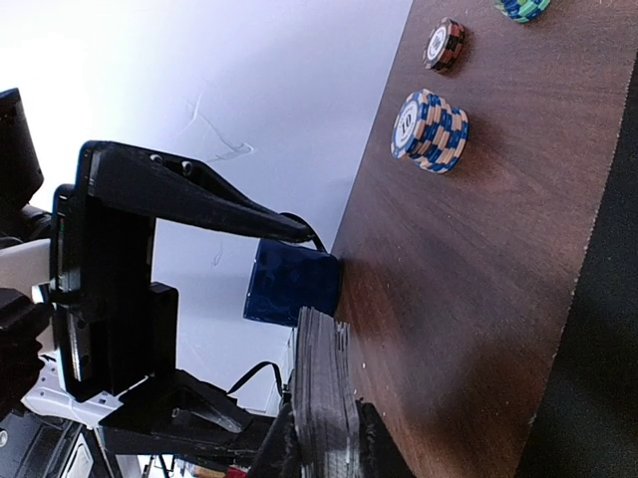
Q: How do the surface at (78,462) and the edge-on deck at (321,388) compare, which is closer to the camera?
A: edge-on deck at (321,388)
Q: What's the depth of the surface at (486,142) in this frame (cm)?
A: 14.3
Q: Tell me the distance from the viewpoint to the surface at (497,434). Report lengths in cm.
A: 9.3
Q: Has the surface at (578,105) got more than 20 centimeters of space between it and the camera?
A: no
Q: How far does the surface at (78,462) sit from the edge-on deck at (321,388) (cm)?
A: 438.7
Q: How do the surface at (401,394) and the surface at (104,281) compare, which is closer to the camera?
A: surface at (104,281)
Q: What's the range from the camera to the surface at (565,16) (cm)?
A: 9.2
